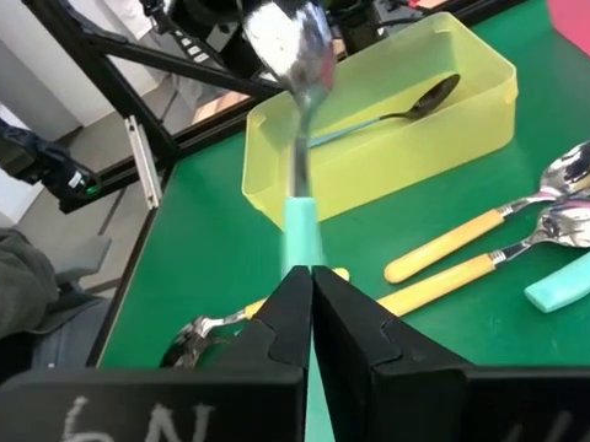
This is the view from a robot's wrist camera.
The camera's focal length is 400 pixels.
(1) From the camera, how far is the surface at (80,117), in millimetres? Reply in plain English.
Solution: The distance from the camera to the surface at (80,117) is 4001 millimetres.
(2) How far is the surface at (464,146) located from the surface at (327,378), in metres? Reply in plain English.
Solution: Between the surface at (464,146) and the surface at (327,378), the distance is 0.313 metres.
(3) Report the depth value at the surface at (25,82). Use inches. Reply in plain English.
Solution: Seen from the camera, the surface at (25,82) lies at a depth of 144.5 inches.
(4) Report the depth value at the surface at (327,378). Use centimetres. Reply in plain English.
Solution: From the lens, the surface at (327,378) is about 8.8 centimetres away.
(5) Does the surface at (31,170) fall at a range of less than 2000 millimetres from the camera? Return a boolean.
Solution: True
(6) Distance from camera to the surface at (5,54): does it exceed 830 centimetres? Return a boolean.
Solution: False
